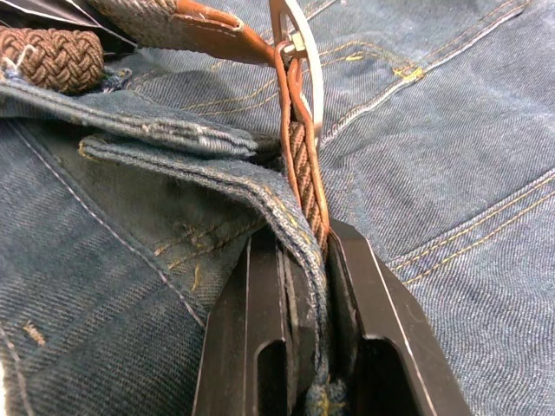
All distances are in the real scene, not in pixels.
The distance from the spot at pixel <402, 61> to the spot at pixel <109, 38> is 0.12 metres.
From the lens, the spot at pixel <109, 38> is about 0.11 metres away.
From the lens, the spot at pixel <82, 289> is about 0.09 metres away.
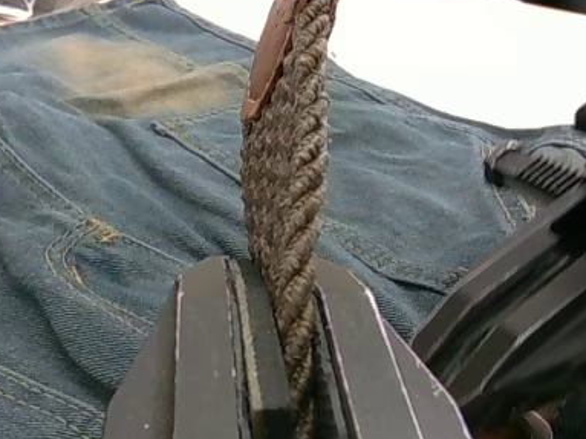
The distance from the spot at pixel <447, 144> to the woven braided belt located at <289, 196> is 0.30 metres.
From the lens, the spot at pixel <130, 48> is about 0.47 metres away.
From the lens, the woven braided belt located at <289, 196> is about 0.08 metres away.
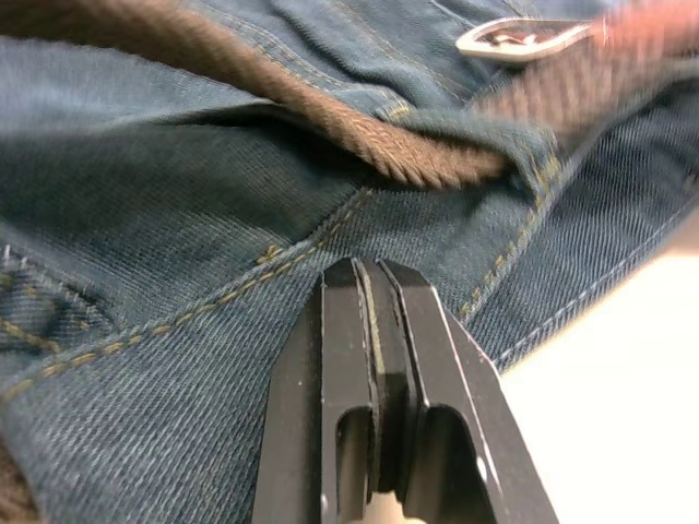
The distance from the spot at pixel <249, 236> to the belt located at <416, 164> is 0.04 metres.
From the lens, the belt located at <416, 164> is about 0.11 metres away.
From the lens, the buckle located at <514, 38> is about 0.15 metres away.
